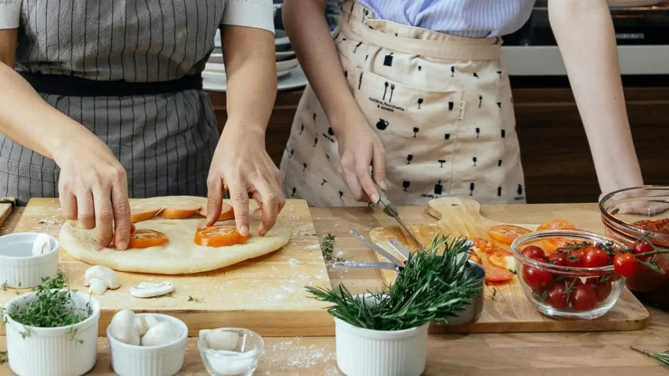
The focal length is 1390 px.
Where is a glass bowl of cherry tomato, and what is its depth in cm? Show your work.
Pixel: (571, 272)
Edge pixels: (518, 263), (623, 281)
Size in pixels = sqrt((623 - 518)^2 + (281 - 263)^2) = 107 px
Actual size: about 11.6 cm
Distance from the camera = focal length * actual size / size in pixels = 1390 * 11.6 / 107 = 150.7 cm
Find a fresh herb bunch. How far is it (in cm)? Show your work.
Pixel: (411, 291)
Edge pixels: (333, 316), (474, 276)
Size in pixels = sqrt((474 - 333)^2 + (316 - 276)^2) = 147 px
Actual size: about 15.2 cm
Distance from the camera = focal length * actual size / size in pixels = 1390 * 15.2 / 147 = 143.7 cm
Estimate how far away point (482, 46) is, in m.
2.015
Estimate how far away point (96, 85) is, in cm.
188.7
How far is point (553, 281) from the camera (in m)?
1.516
